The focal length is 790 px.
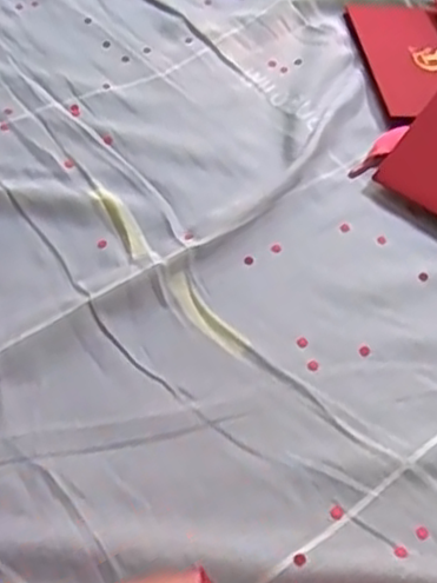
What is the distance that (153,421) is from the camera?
378 mm

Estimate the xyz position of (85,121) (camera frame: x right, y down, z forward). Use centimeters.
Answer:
(-8.9, -11.3, 51.8)

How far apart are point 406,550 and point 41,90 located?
364 millimetres

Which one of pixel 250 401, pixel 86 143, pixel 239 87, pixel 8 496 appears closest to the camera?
pixel 8 496

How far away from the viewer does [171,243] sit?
0.447m

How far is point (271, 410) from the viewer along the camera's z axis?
38.7 centimetres

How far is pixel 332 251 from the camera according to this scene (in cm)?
46.3

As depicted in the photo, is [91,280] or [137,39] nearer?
[91,280]

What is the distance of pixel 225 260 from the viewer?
0.446m

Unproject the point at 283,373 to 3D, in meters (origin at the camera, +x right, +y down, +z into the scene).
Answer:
(0.032, 0.041, 0.404)

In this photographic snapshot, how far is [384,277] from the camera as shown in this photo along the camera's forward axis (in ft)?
1.489

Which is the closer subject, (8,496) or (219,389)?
(8,496)

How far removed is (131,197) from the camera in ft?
1.531

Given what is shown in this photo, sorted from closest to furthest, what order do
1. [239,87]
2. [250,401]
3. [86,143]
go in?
[250,401] < [86,143] < [239,87]

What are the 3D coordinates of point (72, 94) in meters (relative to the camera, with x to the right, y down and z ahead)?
(-0.099, -0.134, 0.529)

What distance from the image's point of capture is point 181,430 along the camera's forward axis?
1.239 feet

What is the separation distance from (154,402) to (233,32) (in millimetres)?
335

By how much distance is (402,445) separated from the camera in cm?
38.5

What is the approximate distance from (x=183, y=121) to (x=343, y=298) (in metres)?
0.171

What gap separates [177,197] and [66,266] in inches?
3.19

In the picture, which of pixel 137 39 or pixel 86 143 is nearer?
pixel 86 143

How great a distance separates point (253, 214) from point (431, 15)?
0.297m

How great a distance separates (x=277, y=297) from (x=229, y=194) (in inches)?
3.08
